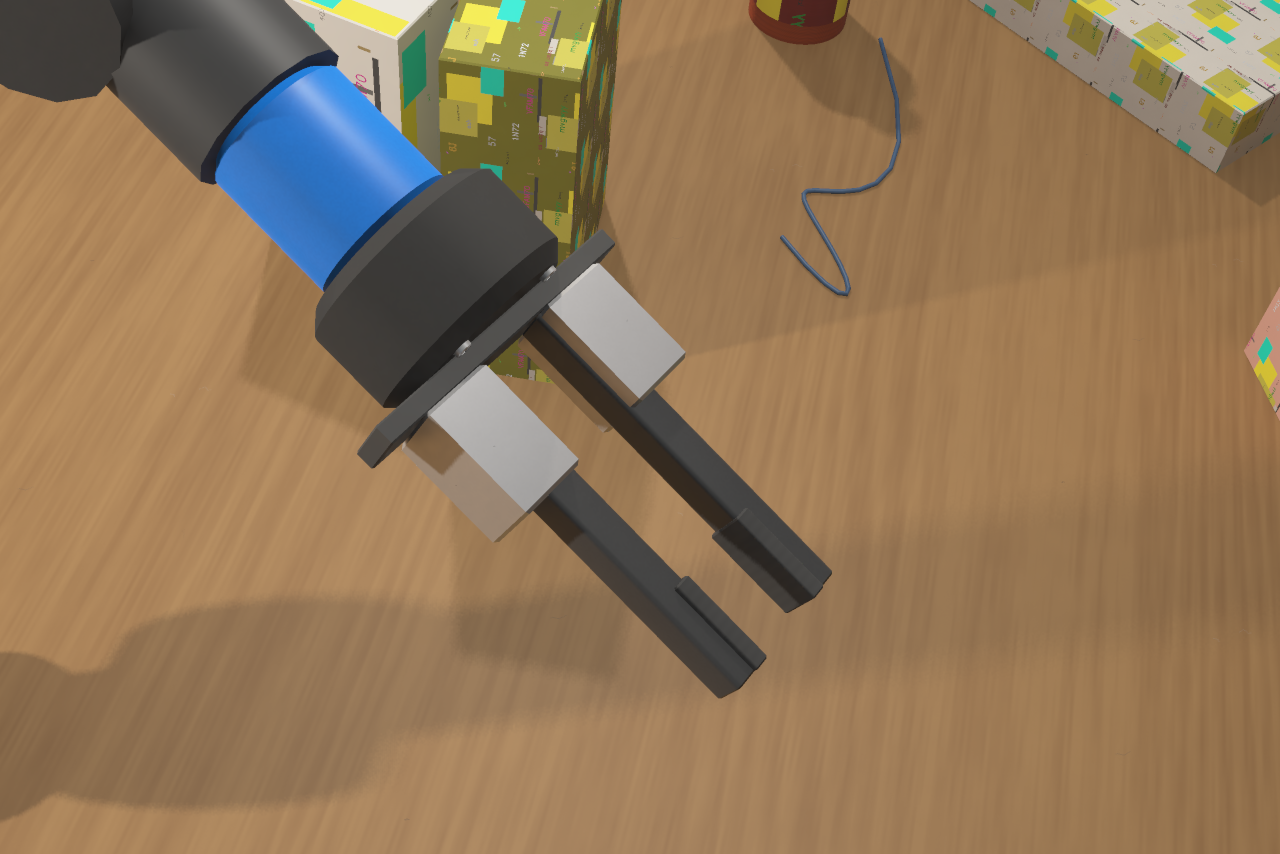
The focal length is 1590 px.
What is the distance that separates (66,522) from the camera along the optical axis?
0.790 m

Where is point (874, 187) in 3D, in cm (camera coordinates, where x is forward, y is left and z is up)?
(99.7, -14.7, 15.0)

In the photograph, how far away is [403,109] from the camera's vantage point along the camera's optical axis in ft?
2.703

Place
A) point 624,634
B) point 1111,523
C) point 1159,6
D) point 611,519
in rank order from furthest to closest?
point 1159,6, point 1111,523, point 624,634, point 611,519

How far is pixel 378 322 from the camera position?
15.13 inches

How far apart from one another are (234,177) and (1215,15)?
84.6 centimetres

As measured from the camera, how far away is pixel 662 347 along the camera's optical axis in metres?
0.420

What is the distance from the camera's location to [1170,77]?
3.360ft

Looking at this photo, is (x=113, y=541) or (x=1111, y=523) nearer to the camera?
(x=113, y=541)

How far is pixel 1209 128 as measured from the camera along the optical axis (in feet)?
3.342

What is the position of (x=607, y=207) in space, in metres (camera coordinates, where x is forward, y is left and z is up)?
(0.965, 0.020, 0.133)

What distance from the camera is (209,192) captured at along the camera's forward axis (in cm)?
94.6

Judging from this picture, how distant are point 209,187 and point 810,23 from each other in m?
0.411

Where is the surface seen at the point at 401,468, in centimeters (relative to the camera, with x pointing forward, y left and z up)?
(82.8, 12.4, -2.2)

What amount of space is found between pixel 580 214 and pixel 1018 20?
1.452 feet

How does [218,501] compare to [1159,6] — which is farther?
[1159,6]

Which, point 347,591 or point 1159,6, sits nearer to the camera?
point 347,591

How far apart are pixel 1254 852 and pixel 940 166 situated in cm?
46.9

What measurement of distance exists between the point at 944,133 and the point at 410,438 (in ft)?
2.344

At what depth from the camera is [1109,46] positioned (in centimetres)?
105.1

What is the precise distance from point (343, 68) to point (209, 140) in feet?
1.462

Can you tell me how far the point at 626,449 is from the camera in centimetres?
84.8

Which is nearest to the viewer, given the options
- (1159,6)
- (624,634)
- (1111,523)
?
(624,634)
